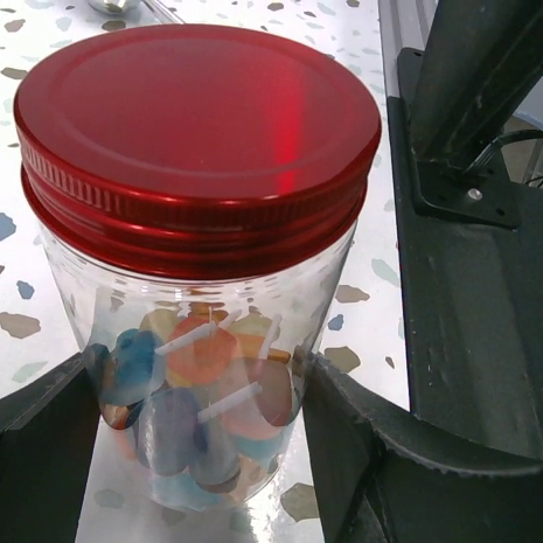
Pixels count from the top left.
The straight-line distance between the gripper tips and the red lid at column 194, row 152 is 9.3 cm.
